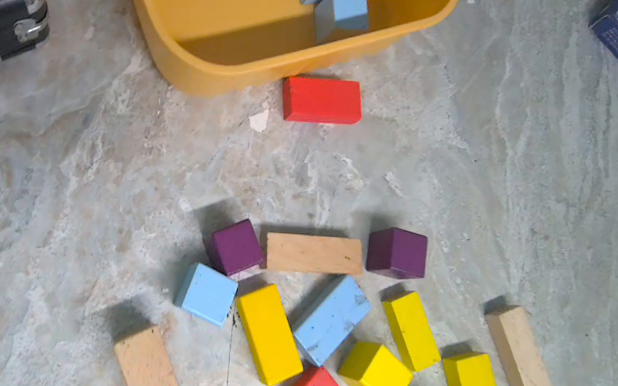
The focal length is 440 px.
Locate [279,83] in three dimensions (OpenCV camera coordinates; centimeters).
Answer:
(-2.7, -8.2, 36.7)

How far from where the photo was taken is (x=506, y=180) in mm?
450

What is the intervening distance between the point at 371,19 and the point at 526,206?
0.669ft

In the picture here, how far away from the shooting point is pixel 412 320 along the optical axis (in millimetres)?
366

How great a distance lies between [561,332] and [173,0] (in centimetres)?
41.0

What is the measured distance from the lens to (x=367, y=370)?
323 millimetres

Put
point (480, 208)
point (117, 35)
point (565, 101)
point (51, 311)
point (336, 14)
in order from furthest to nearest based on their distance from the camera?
point (565, 101), point (480, 208), point (336, 14), point (117, 35), point (51, 311)

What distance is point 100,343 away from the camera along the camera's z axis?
0.270 meters

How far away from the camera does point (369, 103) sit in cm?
40.2

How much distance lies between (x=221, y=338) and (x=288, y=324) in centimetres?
4.8

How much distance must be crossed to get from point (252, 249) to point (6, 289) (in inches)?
6.48

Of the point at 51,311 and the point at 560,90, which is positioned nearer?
the point at 51,311

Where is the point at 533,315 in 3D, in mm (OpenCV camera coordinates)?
(176, 96, 433)

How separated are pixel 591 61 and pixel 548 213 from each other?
6.42 inches

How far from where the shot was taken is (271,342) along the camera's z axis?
1.020 feet

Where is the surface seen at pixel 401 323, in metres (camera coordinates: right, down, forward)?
(0.063, 0.092, 0.361)

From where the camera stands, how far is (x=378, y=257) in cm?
36.0

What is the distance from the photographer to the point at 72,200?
27.7 centimetres

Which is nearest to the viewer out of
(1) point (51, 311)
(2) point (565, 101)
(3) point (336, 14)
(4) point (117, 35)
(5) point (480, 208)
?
(1) point (51, 311)

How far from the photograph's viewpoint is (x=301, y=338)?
320mm

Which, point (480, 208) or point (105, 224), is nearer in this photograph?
point (105, 224)

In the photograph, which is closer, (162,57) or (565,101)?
(162,57)

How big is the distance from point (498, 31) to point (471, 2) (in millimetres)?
36
